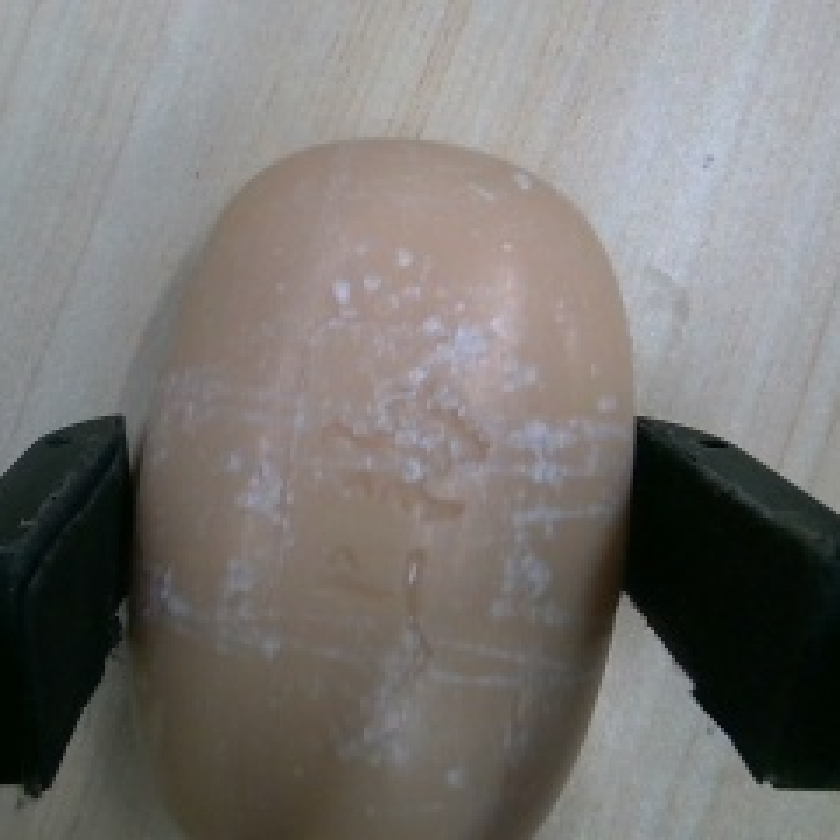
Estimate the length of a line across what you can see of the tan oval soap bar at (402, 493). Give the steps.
Actual size ≈ 5.3 cm
Edge pixels: (140, 482), (629, 503)
Size in the image = sqrt((629 - 140)^2 + (503 - 482)^2) = 489 px
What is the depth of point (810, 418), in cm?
10.9
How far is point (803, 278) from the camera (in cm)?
10.9
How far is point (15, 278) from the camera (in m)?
0.108
